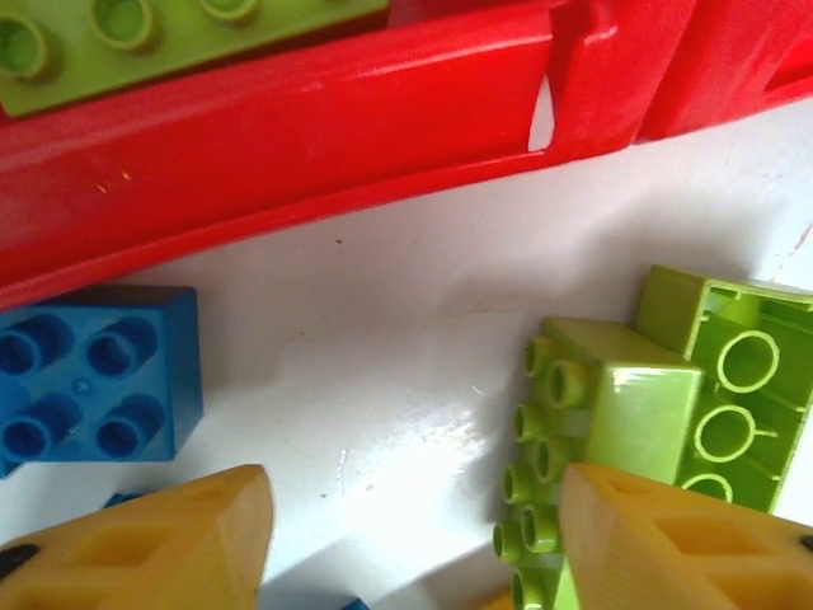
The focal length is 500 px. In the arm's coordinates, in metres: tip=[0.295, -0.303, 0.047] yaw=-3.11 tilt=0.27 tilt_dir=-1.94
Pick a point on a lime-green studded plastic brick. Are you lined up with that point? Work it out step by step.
Lime-green studded plastic brick: pixel (66, 50)
Spot straight below the gripper: (402, 427)
Error right in the picture ≈ -0.052 m
Error up in the picture ≈ 0.076 m
Picture right, in the arm's axes = (cos(yaw), sin(yaw)) = (cos(-3.11), sin(-3.11)) = (-1.000, -0.032)
Picture up, in the arm's axes = (-sin(yaw), cos(yaw)) = (0.032, -1.000)
Move = error right · picture right + error up · picture up = -0.052 · (-1.000, -0.032) + 0.076 · (0.032, -1.000) = (0.054, -0.074) m
New position = tip + move = (0.295, -0.303) + (0.054, -0.074) = (0.349, -0.377) m
Length of the move = √(0.054² + (-0.074)²) = 0.092 m
Lined up (within 0.02 m)? 0.092 ≥ 0.02, so no
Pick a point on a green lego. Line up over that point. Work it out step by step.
Green lego: pixel (614, 397)
Spot straight below the gripper: (402, 427)
Error right in the picture ≈ 0.038 m
Error up in the picture ≈ 0.017 m
Picture right, in the arm's axes = (cos(yaw), sin(yaw)) = (cos(-3.11), sin(-3.11)) = (-1.000, -0.032)
Picture up, in the arm's axes = (-sin(yaw), cos(yaw)) = (0.032, -1.000)
Move = error right · picture right + error up · picture up = 0.038 · (-1.000, -0.032) + 0.017 · (0.032, -1.000) = (-0.037, -0.018) m
New position = tip + move = (0.295, -0.303) + (-0.037, -0.018) = (0.258, -0.321) m
Length of the move = √((-0.037)² + (-0.018)²) = 0.041 m
Lined up to begin with (within 0.02 m)? 0.041 ≥ 0.02, so no
